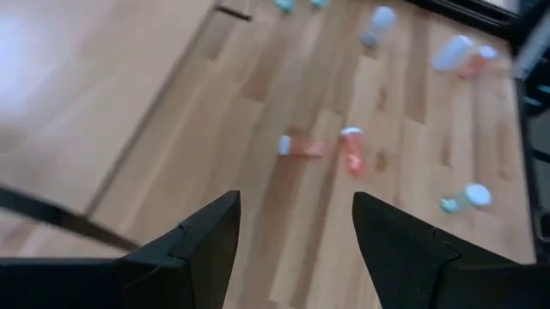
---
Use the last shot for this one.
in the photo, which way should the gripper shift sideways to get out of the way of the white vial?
left

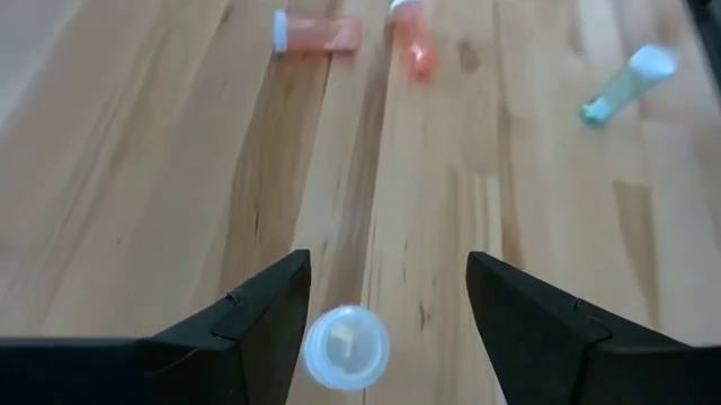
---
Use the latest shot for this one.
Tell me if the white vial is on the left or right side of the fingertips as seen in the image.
right

